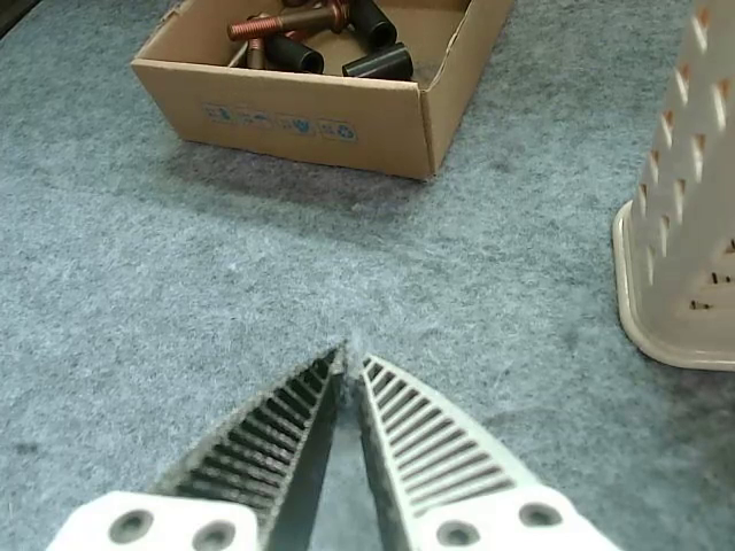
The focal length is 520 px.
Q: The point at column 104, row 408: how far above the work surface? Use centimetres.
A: Its height is 0.0 centimetres.
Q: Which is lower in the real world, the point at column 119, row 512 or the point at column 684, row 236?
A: It's the point at column 684, row 236.
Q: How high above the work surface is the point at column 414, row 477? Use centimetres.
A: It's 8.4 centimetres up.
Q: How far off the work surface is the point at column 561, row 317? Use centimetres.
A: Its height is 0.0 centimetres.
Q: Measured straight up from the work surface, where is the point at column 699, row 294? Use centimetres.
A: It's 3.9 centimetres up.
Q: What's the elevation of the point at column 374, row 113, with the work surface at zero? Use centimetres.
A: Its height is 3.9 centimetres.
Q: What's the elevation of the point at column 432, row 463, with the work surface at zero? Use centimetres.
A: Its height is 8.2 centimetres.
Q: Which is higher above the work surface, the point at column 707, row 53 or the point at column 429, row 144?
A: It's the point at column 707, row 53.
